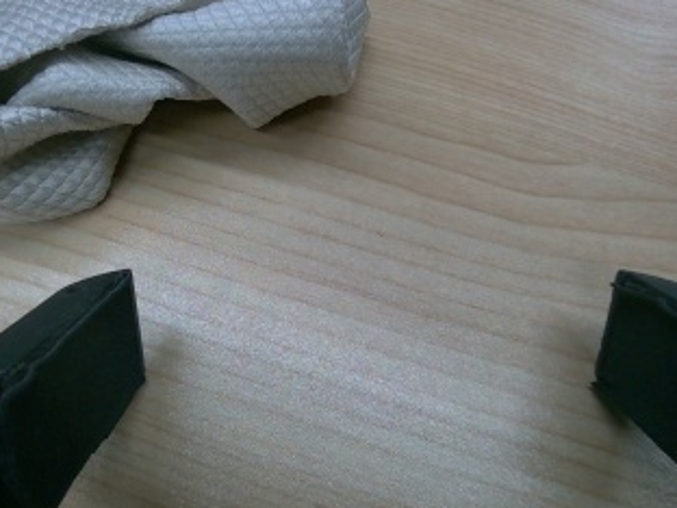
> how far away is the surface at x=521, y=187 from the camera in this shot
About 11.5 cm
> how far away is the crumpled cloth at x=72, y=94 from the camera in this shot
About 9.3 cm
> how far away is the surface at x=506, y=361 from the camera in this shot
About 9.6 cm
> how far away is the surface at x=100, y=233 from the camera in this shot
About 10.8 cm
